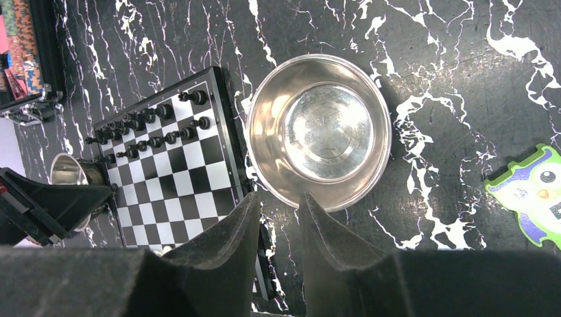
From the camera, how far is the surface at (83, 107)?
52.7 centimetres.

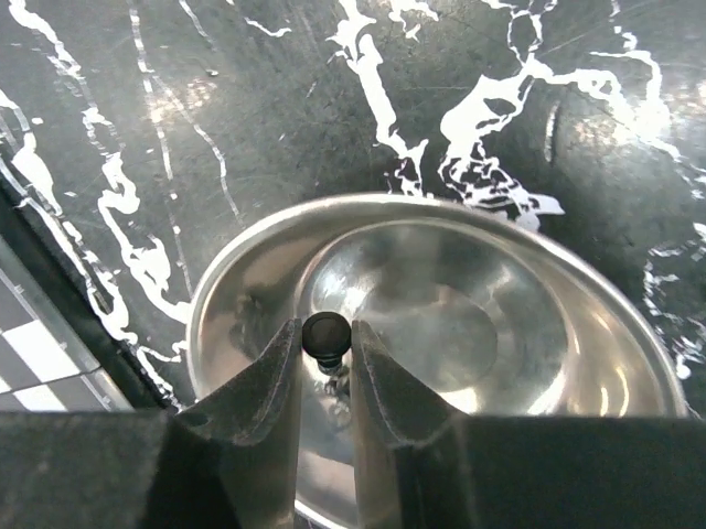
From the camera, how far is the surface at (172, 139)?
16.1 centimetres.

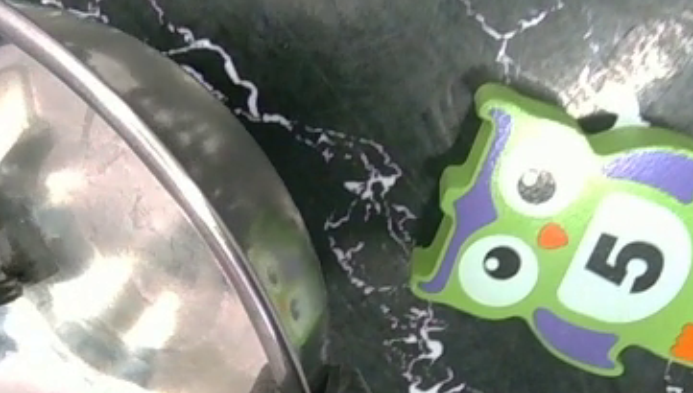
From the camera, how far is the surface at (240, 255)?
11.1 centimetres.

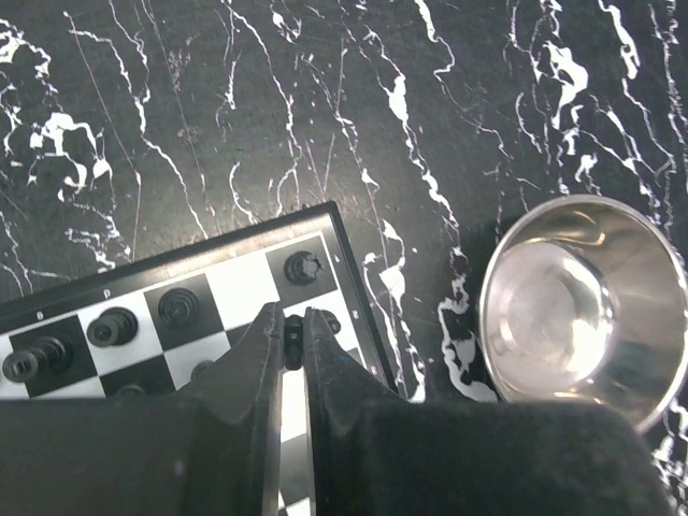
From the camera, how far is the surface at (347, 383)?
8.5 centimetres.

